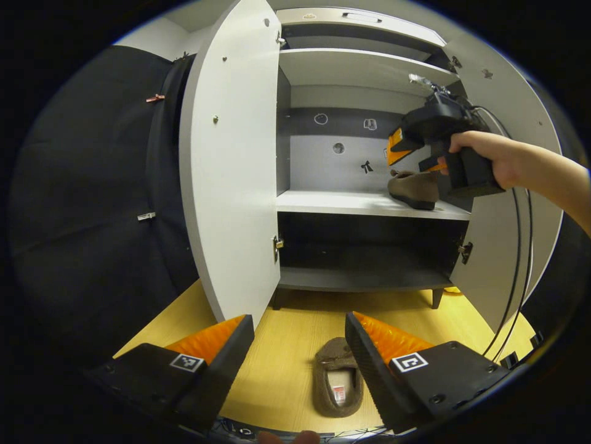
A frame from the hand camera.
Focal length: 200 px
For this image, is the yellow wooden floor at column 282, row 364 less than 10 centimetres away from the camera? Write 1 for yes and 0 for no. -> 0
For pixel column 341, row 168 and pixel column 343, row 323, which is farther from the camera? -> pixel column 341, row 168
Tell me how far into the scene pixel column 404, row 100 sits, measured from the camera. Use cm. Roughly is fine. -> 48 centimetres
